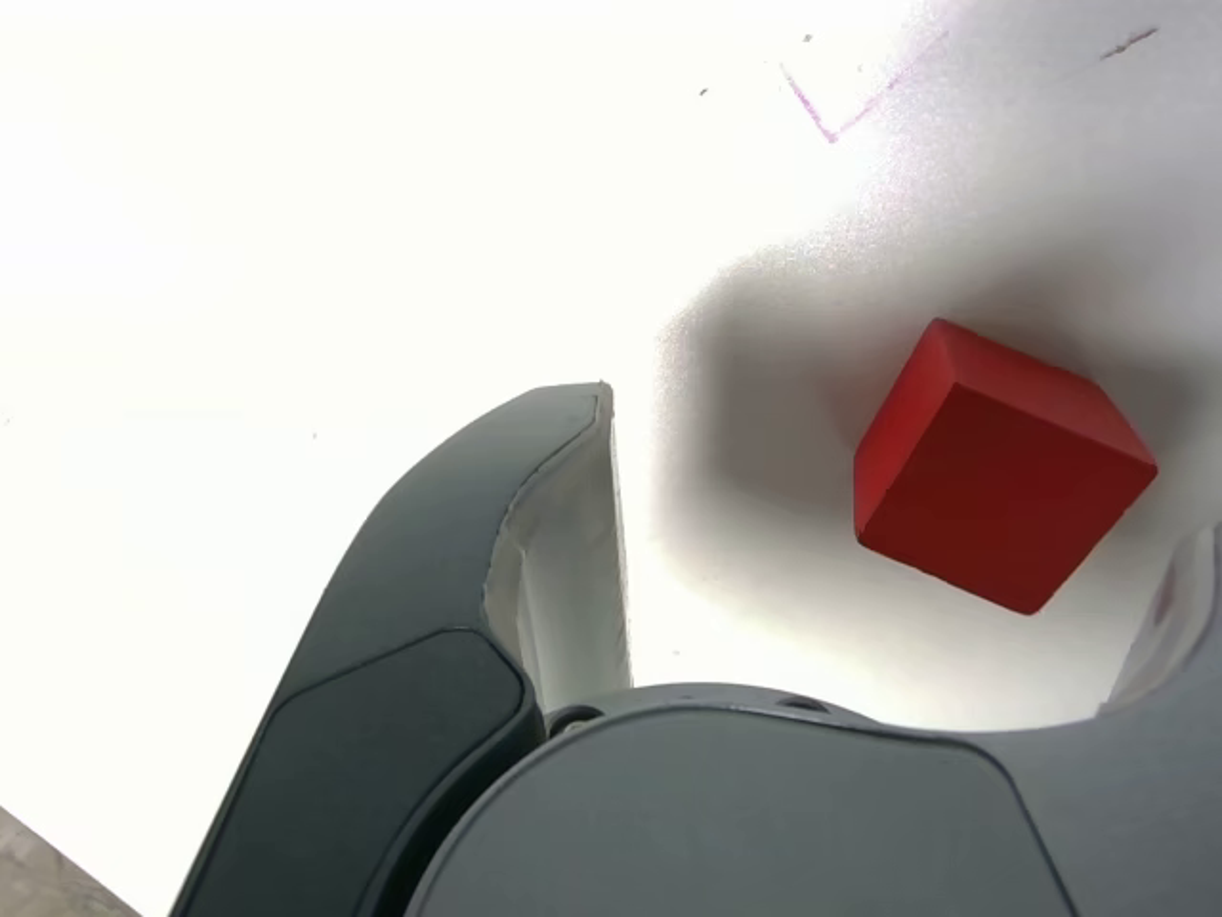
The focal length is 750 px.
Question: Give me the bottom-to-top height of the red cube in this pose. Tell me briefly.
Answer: In this pose, the height of the red cube is 4.0 centimetres.

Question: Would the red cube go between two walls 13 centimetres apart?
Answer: Yep.

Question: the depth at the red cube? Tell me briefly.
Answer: Along the camera's viewing axis, the red cube is 14.0 centimetres out.

